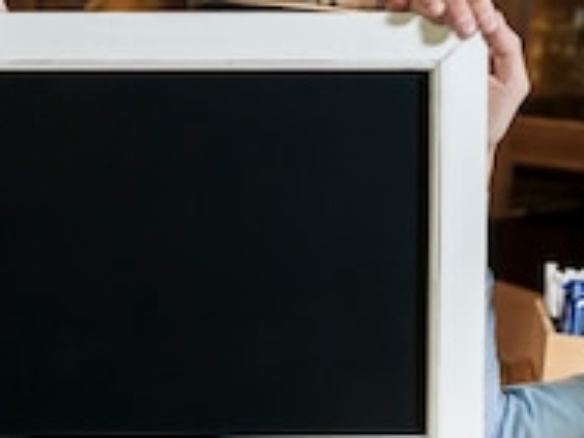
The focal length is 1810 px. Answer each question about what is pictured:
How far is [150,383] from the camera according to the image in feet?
5.04

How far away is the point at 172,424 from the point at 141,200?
192 millimetres

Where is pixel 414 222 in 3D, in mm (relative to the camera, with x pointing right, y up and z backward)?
(106, -3, -1560)

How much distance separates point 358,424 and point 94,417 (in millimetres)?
231

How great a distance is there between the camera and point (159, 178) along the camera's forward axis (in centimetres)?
153

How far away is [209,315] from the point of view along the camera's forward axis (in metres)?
1.55

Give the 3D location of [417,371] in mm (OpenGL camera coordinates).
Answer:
(110, -133, -1571)

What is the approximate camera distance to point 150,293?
1.54m

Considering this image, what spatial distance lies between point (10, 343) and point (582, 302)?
2.00 metres

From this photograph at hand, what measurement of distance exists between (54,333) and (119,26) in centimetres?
26

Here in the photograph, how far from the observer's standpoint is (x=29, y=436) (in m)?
1.51

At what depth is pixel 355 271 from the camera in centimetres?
156

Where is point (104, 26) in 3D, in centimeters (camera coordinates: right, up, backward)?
(-16, 16, -150)

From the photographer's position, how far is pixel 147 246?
154 cm

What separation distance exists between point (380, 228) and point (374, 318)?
0.26 ft

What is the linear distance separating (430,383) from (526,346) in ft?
7.60

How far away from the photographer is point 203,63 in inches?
59.6

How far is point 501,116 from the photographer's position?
1783 mm
